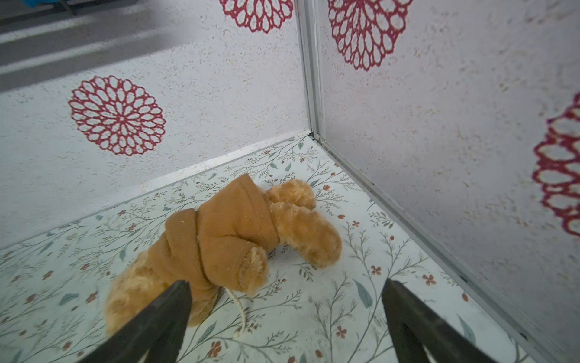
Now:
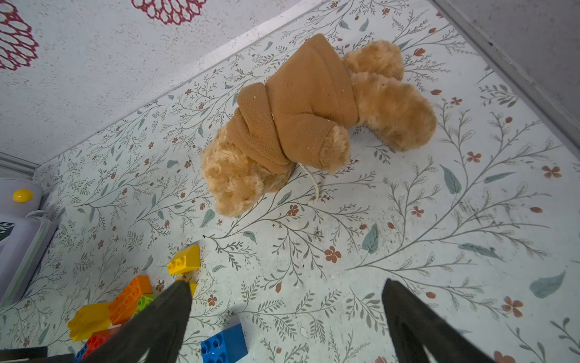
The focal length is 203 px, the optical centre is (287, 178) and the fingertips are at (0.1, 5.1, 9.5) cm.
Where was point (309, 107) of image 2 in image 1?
[233, 230]
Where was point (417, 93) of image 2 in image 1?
[322, 218]
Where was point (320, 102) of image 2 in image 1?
[243, 226]
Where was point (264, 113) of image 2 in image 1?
[189, 236]
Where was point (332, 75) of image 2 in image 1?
[253, 204]
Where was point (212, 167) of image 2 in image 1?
[119, 298]
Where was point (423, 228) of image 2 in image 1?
[348, 351]
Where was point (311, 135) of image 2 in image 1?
[231, 256]
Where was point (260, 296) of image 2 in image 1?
out of view
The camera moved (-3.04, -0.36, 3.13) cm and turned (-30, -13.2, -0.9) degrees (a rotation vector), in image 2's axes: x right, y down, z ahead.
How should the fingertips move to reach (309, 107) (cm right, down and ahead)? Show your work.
In image 1: (233, 230)
Lens distortion: small
Without the rotation = (233, 230) rotated by (30, 13.2, 0.9) degrees = (282, 120)
Shift in x = 282 - 309 = -27 px
Pixels from centre = 282 - 287 = -5 px
Depth = (focal length * move right - pixels from centre * move ahead) / shift = (203 * (-3.04) - (-5) * 3.13) / (-27) = (-617.12 - (-15.65)) / (-27) = -601.47 / (-27) = 22.3 cm
Right of the camera: about 2.4 cm
Down from the camera: about -7.2 cm
From the fingertips = (right, down, depth) - fingertips = (2.4, -7.2, 22.3) - (0.1, 5.1, 9.5) = (2.3, -12.3, 12.8) cm
Between the fingers? no
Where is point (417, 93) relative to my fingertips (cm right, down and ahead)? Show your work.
In image 1: (322, 218)
Lens distortion: small
Without the rotation = (322, 218) rotated by (30, 13.2, 0.9) degrees = (377, 108)
Shift in x = 377 - 417 = -40 px
Pixels from centre = 377 - 287 = 90 px
Depth = (focal length * move right - pixels from centre * move ahead) / shift = (203 * (-3.04) - 90 * 3.13) / (-40) = (-617.12 - 281.7) / (-40) = -898.82 / (-40) = 22.5 cm
Right of the camera: about 14.4 cm
Down from the camera: about -8.7 cm
From the fingertips = (right, down, depth) - fingertips = (14.4, -8.7, 22.5) - (0.1, 5.1, 9.5) = (14.3, -13.8, 13.0) cm
Between the fingers? no
